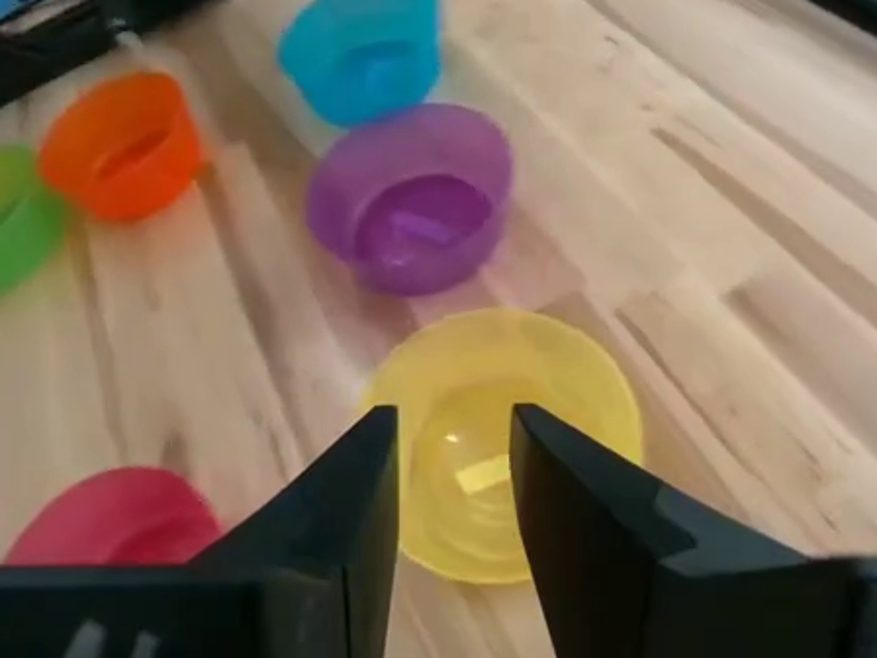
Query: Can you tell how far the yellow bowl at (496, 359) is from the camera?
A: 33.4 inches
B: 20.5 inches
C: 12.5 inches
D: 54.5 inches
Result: C
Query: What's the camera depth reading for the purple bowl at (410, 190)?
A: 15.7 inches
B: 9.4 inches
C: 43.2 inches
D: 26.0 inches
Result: A
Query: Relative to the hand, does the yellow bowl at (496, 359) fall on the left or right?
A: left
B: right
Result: B
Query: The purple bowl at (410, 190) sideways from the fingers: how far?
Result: left by 0.2 inches
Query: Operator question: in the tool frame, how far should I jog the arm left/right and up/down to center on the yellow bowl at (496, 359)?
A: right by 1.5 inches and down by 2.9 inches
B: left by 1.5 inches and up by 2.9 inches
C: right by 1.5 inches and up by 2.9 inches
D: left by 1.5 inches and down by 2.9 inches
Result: A
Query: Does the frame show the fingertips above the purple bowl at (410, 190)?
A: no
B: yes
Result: A
